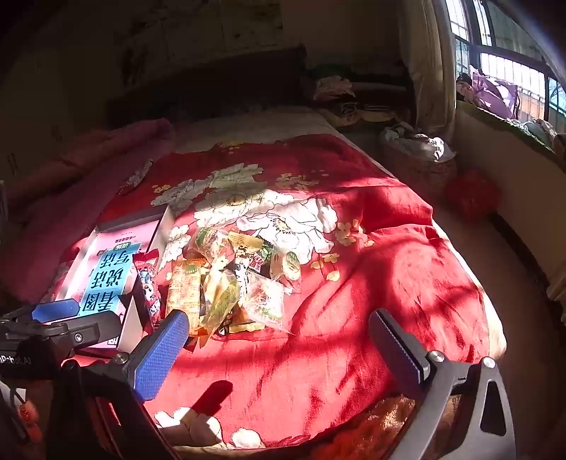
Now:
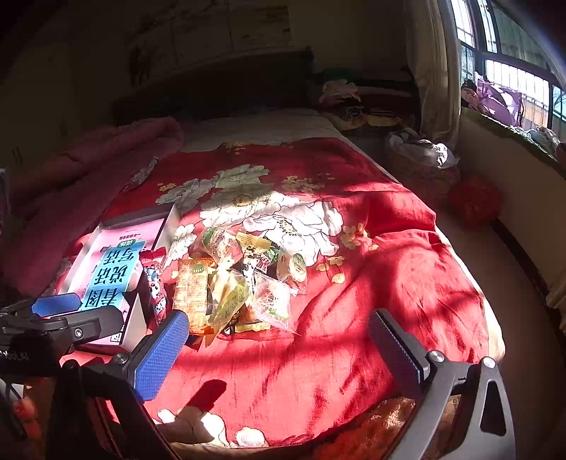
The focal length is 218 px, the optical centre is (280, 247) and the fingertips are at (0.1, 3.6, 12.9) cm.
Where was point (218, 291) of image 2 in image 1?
[210, 292]
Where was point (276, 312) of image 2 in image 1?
[269, 312]
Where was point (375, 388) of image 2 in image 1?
[372, 387]
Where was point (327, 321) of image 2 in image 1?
[321, 320]
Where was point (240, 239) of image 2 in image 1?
[231, 238]
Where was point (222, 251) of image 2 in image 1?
[216, 251]
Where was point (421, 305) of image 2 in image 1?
[418, 302]
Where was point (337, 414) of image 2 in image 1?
[334, 414]
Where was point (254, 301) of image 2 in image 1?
[247, 301]
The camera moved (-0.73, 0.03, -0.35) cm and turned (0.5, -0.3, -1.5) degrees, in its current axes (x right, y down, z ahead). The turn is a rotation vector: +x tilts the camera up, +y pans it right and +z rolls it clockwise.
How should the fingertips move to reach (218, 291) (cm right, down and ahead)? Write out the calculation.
In image 1: (210, 292)
Lens distortion: small
With the camera's turn undone = (210, 292) rotated by (-0.5, 0.3, 1.5) degrees = (210, 292)
Shift in x = 210 − 218 = -8 px, too small to triangulate
Estimated depth ≈ 21.5 cm
Right of the camera ≈ -6.4 cm
Down from the camera ≈ 4.6 cm
Offset = (right, down, depth) − fingertips = (-6.4, 4.6, 21.5) − (0.1, 3.6, 12.9) = (-6.5, 1.0, 8.6) cm
Between the fingers? no
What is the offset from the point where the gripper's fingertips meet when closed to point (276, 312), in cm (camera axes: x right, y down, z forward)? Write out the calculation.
In image 1: (269, 312)
Lens distortion: small
With the camera's turn undone = (269, 312) rotated by (-0.5, 0.3, 1.5) degrees = (268, 314)
Shift in x = 268 − 276 = -8 px, too small to triangulate
Estimated depth ≈ 20.6 cm
Right of the camera ≈ -0.4 cm
Down from the camera ≈ 6.4 cm
Offset = (right, down, depth) − fingertips = (-0.4, 6.4, 20.6) − (0.1, 3.6, 12.9) = (-0.5, 2.8, 7.7) cm
Between the fingers? no
